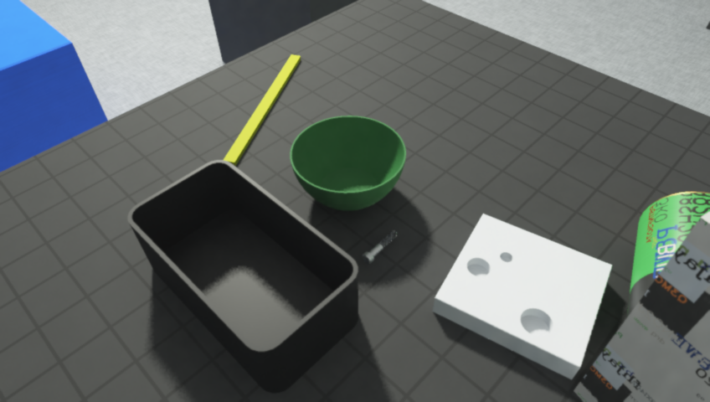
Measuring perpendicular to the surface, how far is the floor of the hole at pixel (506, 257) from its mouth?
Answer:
5 mm
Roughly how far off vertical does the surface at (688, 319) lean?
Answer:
0 degrees
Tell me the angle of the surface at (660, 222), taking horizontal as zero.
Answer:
56 degrees
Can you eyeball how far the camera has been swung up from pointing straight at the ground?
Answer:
43 degrees
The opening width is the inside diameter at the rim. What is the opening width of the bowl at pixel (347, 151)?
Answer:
96 mm
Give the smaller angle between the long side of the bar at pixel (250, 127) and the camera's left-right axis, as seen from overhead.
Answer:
75 degrees
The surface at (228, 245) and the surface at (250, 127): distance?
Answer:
152 mm
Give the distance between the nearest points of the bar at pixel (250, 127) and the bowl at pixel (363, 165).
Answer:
74 mm
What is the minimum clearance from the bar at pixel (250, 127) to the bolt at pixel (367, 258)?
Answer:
166 mm
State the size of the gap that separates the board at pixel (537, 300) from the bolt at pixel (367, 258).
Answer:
55 mm
